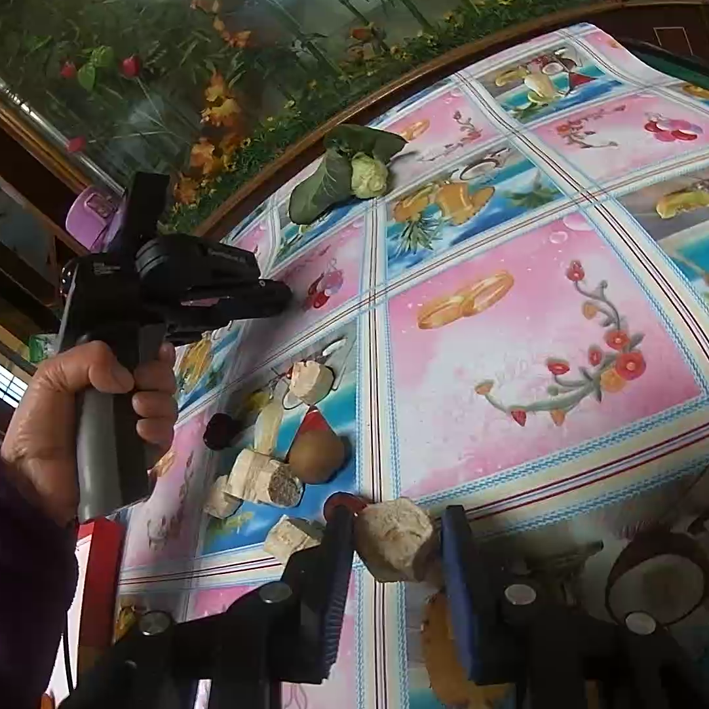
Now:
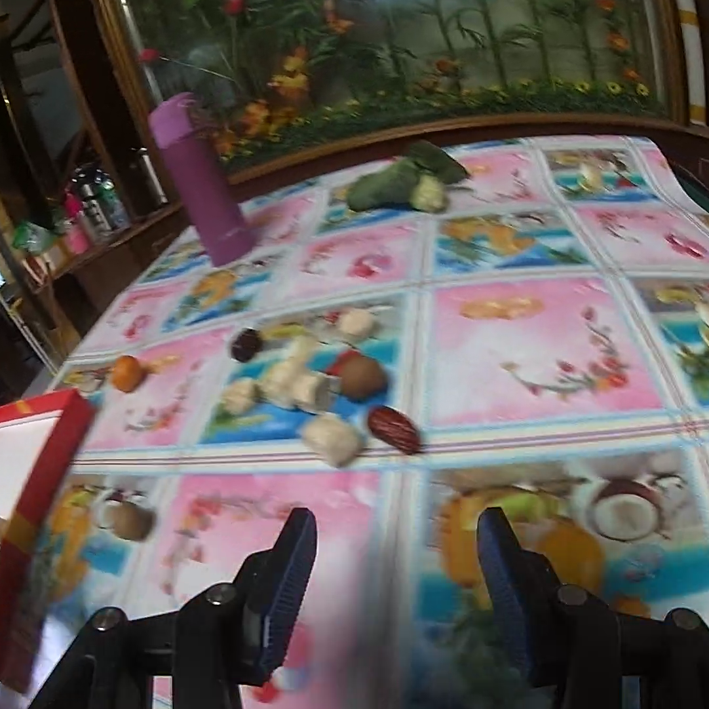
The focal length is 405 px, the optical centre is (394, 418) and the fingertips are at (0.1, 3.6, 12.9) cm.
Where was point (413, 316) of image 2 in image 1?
[368, 346]
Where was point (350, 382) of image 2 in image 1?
[306, 466]
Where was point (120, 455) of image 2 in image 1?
[150, 572]
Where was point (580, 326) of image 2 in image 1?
[568, 294]
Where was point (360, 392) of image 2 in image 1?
[319, 473]
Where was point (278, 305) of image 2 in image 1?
[245, 370]
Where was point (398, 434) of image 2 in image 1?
[361, 527]
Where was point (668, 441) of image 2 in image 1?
out of view
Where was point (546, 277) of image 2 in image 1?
[513, 236]
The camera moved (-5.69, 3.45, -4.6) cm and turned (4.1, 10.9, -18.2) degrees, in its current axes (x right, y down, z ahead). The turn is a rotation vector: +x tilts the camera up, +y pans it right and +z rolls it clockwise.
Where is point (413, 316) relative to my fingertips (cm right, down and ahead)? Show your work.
In image 1: (368, 346)
Lens distortion: small
Without the rotation = (368, 346) rotated by (-4.1, -10.9, 18.2) degrees = (311, 357)
Disparity in x = 311 - 413 = -102 px
Pixels from centre = 311 - 394 = -83 px
Depth = (focal length * move right - pixels from centre * move ahead) / disparity = (405 * (-5.69) - (-83) * (-4.6)) / (-102) = (-2304.45 - 381.8) / (-102) = -2686.25 / (-102) = 26.3 cm
Right of the camera = (x - centre x) * depth / focal length = (413 - 394) * 26.3 / 405 = 1.2 cm
Down from the camera = (y - centre y) * depth / focal length = (316 - 418) * 26.3 / 405 = -6.6 cm
From the fingertips = (right, down, depth) - fingertips = (1.2, -6.6, 26.3) - (0.1, 3.6, 12.9) = (1.1, -10.2, 13.4) cm
If I closed now, would that point be between the fingertips? no
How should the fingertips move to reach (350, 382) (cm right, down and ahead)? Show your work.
In image 1: (306, 466)
Lens distortion: small
Without the rotation = (306, 466) rotated by (-4.1, -10.9, 18.2) degrees = (204, 454)
Disparity in x = 204 - 350 = -146 px
Pixels from centre = 204 - 394 = -190 px
Depth = (focal length * move right - pixels from centre * move ahead) / disparity = (405 * (-5.69) - (-190) * (-4.6)) / (-146) = (-2304.45 - 874) / (-146) = -3178.45 / (-146) = 21.8 cm
Right of the camera = (x - centre x) * depth / focal length = (350 - 394) * 21.8 / 405 = -2.4 cm
Down from the camera = (y - centre y) * depth / focal length = (382 - 418) * 21.8 / 405 = -1.9 cm
From the fingertips = (right, down, depth) - fingertips = (-2.4, -1.9, 21.8) - (0.1, 3.6, 12.9) = (-2.5, -5.5, 8.9) cm
If I closed now, would that point be between the fingertips? no
